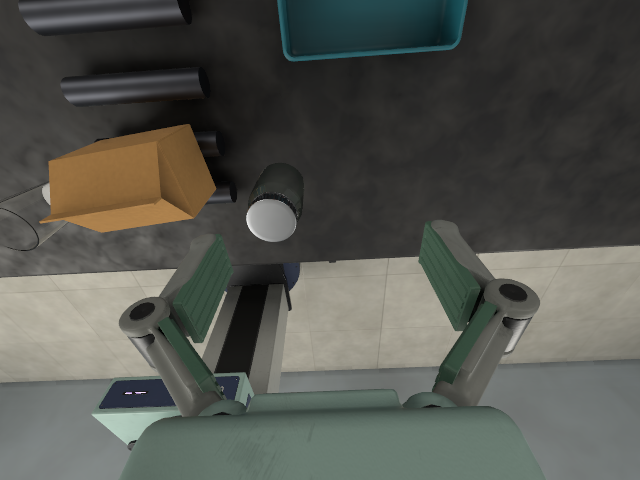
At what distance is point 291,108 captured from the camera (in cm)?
35.4

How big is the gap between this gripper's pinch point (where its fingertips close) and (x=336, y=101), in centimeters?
28.0

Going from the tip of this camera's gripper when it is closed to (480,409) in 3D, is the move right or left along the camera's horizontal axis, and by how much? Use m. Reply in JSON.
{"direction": "right", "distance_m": 0.028}

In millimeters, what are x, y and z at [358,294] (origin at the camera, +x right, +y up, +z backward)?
(241, -342, -1705)

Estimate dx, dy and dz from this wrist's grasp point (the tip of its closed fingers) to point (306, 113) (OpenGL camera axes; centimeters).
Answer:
(-1.9, 16.9, -22.1)

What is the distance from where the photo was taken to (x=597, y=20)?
304 millimetres

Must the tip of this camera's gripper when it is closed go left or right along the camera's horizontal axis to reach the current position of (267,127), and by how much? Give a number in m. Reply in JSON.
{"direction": "left", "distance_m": 0.073}

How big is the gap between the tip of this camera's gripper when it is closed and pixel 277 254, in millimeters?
363

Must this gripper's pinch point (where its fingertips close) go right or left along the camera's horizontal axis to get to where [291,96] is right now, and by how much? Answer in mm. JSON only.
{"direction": "left", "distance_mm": 38}

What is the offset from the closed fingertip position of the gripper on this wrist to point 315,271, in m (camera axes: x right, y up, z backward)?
(-0.028, -0.181, -1.459)

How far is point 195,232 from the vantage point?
46.2 centimetres

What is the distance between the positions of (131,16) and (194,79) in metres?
0.074

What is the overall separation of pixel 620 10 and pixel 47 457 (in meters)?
3.137

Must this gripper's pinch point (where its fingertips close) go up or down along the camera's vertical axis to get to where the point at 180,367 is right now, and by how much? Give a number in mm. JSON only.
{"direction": "down", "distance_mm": 32}

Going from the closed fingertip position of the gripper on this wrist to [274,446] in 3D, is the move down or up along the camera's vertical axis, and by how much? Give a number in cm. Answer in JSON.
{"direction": "down", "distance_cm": 3.2}

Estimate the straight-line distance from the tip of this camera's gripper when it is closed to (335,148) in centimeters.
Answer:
28.1

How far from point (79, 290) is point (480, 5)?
223.1 centimetres

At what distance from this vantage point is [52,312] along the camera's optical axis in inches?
70.51

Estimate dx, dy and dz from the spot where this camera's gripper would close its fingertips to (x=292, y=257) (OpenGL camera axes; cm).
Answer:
(-5.2, -2.8, -35.7)

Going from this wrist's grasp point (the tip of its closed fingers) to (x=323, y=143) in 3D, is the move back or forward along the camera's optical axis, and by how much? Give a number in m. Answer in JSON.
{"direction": "forward", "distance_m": 0.243}
